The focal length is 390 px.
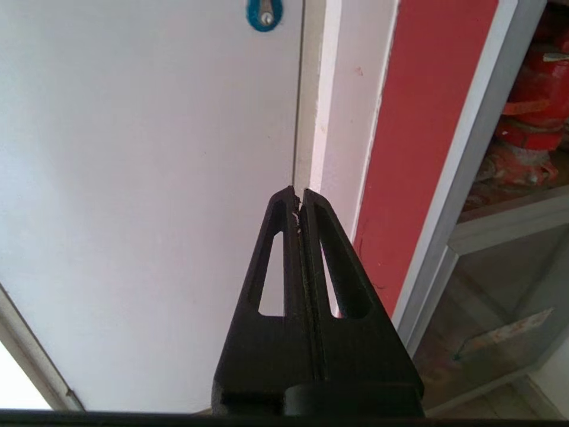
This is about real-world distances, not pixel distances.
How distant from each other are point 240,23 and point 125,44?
14.8 centimetres

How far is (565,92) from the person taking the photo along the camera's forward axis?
0.543 meters

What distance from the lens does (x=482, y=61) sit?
0.427m

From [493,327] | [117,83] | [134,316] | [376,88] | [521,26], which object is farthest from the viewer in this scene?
[493,327]

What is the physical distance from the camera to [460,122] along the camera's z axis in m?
0.469

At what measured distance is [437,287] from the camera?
2.084ft

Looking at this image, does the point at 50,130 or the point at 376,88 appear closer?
the point at 50,130

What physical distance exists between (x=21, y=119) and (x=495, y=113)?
584 mm

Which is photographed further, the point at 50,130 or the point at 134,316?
the point at 134,316

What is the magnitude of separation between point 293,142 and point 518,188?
37.0 centimetres

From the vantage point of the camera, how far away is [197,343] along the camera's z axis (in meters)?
0.886

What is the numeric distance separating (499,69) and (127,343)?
2.649ft

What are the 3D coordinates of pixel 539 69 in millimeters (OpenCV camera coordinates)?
(346, -196, 540)

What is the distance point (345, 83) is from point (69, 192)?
1.438ft

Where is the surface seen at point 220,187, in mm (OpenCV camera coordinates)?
(-106, -43, 643)

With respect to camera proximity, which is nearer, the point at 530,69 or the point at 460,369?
the point at 530,69

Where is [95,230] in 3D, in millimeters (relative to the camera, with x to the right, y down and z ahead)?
(-307, 29, 610)

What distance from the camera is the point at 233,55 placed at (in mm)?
524

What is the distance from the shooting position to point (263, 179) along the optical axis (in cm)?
66.2

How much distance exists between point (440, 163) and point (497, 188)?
0.191 metres

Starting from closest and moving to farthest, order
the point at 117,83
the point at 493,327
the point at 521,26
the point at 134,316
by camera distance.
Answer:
the point at 521,26 < the point at 117,83 < the point at 134,316 < the point at 493,327

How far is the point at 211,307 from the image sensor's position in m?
0.821

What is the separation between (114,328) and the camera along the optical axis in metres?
0.766
